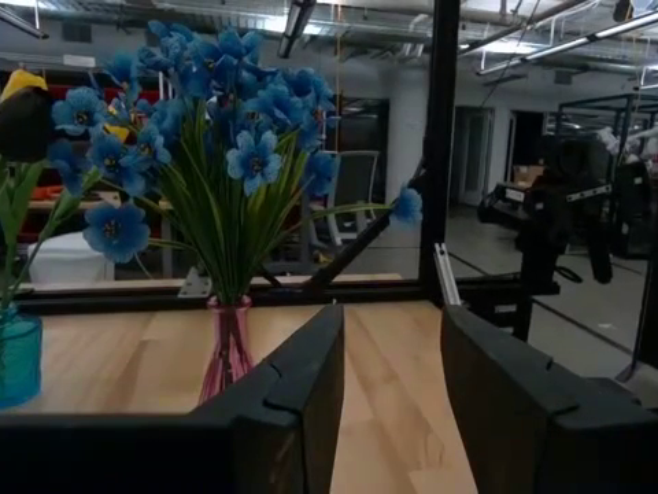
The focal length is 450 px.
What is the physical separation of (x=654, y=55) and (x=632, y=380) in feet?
14.801

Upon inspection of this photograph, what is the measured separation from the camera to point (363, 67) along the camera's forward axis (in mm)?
5149

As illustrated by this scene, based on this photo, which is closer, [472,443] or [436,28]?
[472,443]

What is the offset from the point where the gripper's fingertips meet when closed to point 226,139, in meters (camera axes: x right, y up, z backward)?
(-0.083, 0.089, -0.182)

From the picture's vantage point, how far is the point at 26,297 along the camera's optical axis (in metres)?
0.744

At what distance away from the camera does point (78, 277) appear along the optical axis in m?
2.242

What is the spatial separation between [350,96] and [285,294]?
4773 millimetres

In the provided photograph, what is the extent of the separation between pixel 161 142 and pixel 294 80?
0.295 feet

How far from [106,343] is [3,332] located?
6.28 inches

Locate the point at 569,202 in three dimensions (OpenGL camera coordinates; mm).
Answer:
(438, 81, -776)

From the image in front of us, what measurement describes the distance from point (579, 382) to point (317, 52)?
553.9cm

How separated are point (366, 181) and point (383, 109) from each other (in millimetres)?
2250

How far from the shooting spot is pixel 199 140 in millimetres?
292

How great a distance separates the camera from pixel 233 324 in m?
0.358

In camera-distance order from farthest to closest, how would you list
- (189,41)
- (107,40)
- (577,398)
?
(107,40) > (189,41) > (577,398)

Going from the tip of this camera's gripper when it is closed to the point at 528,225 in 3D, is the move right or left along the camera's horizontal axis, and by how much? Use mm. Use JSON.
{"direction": "right", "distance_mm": 373}

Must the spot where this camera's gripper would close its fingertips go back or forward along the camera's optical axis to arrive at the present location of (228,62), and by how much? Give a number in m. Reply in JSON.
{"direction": "forward", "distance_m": 0.163}

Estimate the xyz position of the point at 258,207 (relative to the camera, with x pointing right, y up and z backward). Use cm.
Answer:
(-4.9, 2.8, -32.0)

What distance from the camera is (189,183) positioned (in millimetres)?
305

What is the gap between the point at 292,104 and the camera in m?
0.272

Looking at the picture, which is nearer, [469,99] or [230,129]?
[230,129]

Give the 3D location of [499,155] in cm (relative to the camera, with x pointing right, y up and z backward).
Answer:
(195.4, 104.3, -495.1)

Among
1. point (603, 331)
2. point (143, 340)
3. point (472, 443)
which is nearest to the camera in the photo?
point (472, 443)

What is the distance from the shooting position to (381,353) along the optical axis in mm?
593

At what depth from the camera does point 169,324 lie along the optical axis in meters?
0.686

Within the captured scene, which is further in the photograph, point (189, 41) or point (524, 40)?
point (524, 40)

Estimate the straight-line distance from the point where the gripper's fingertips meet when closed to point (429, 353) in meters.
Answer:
0.516
